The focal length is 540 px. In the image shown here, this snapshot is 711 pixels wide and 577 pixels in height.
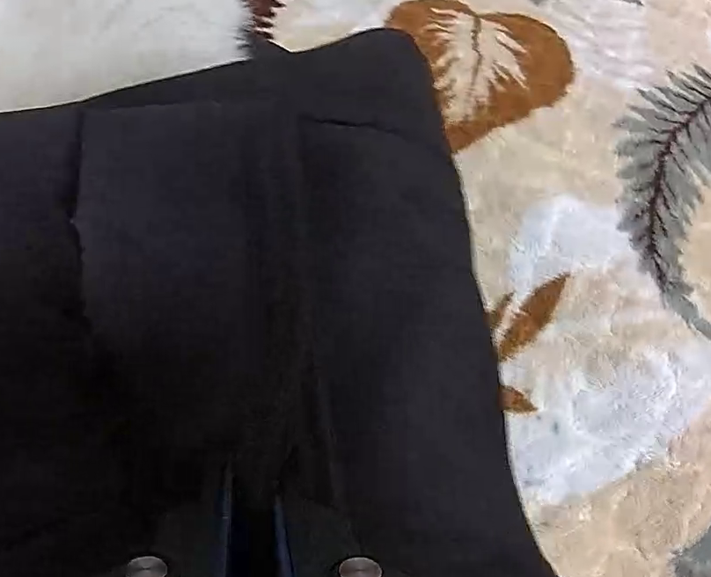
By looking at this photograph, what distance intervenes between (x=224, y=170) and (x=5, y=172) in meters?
0.059

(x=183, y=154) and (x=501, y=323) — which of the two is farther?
(x=501, y=323)

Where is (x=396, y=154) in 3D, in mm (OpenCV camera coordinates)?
(13, -39, 155)

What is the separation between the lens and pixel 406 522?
128 mm

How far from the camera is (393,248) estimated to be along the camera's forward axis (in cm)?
14.6

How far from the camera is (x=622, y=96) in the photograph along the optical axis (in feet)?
0.877

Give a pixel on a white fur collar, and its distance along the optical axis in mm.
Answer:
[47,8], 153 mm

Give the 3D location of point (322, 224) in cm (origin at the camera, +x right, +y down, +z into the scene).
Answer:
(-0.8, -1.6, 13.8)

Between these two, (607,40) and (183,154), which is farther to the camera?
(607,40)

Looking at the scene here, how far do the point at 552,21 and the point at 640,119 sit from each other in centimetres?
9.7

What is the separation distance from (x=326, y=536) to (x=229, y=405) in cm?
4.4

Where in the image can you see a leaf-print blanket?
[699,281]

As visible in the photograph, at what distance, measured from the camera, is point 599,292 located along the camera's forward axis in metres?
0.197

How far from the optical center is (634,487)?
0.162 m

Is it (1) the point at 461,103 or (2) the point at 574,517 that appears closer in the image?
(2) the point at 574,517

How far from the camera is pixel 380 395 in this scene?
0.134 meters

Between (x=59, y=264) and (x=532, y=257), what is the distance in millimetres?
167

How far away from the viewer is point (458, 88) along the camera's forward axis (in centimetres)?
25.1

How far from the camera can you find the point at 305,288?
13.0cm
